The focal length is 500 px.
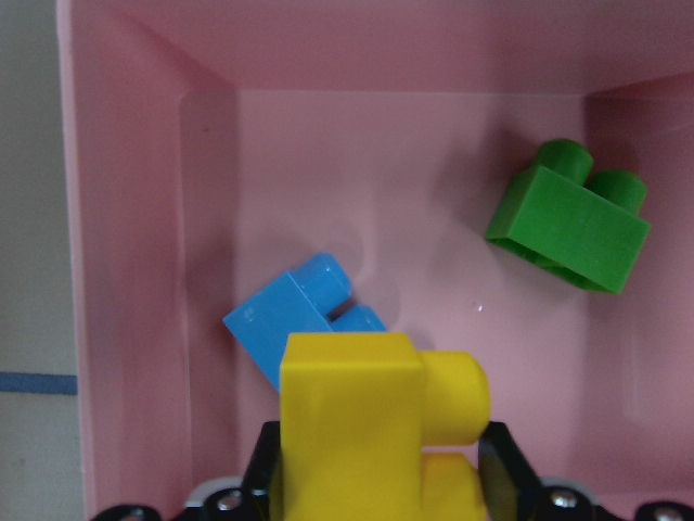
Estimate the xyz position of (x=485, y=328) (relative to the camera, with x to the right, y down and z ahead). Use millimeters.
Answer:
(74, 36, 275)

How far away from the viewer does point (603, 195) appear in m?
0.252

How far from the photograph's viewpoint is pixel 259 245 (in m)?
0.262

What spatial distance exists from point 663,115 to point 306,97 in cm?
19.7

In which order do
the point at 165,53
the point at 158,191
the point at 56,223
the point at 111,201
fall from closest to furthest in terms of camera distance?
the point at 111,201 → the point at 165,53 → the point at 158,191 → the point at 56,223

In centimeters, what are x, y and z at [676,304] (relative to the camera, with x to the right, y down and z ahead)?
(18.5, 2.4, 28.4)

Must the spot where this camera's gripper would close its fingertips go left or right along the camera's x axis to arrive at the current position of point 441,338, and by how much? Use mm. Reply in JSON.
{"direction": "right", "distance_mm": 38}

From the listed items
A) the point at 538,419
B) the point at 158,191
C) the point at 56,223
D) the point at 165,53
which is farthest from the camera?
the point at 538,419

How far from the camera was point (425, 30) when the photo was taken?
0.193 meters

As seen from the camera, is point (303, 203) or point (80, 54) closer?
point (80, 54)

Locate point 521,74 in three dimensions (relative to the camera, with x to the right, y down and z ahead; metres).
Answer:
(0.082, -0.090, 0.242)

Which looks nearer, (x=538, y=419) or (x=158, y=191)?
(x=158, y=191)

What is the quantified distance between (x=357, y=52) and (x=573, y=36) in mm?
87

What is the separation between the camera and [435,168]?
26.8 centimetres

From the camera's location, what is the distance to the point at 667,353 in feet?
0.934

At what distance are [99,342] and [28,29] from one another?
18.2cm

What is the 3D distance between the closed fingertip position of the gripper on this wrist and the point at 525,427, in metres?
0.151

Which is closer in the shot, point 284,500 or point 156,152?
point 284,500

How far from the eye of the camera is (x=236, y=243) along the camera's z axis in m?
0.261

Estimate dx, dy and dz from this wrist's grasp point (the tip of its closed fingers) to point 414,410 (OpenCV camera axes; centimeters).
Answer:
(0.4, -1.9, -3.1)

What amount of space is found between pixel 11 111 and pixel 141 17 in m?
0.122

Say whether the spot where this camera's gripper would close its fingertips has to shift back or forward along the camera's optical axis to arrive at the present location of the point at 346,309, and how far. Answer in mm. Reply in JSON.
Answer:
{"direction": "forward", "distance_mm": 106}

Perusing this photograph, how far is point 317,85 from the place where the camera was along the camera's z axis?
25.3 cm

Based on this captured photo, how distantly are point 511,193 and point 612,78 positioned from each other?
7.3 cm

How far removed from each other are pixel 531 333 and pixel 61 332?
25.0 cm

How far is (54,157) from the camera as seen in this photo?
0.255m

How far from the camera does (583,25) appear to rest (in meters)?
0.191
